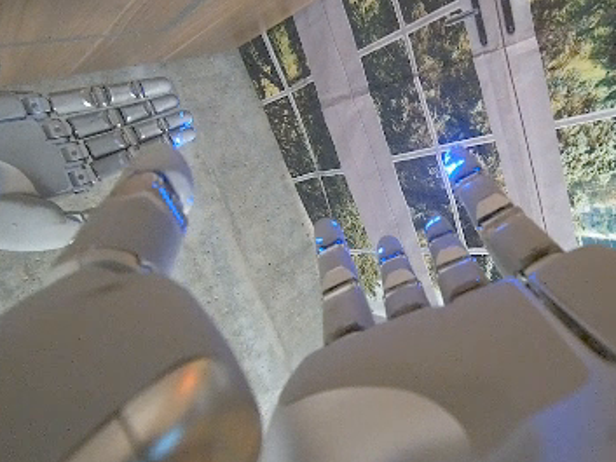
Using depth, how far is the surface at (243, 32) from the surface at (465, 105), in m?

Roughly 0.500m in a straight line.

How much is the distance from the surface at (208, 95) to the surface at (112, 149), in m?

0.607m

Going by depth from the camera, is the surface at (208, 95) the nearer one relative to the surface at (465, 105)? True or false?

False

Depth estimate for the surface at (112, 149), please. Answer in m.

0.411m from the camera.

Okay, how far behind the surface at (243, 32) does the surface at (280, 305) sit, in m?

Roughly 0.231m.

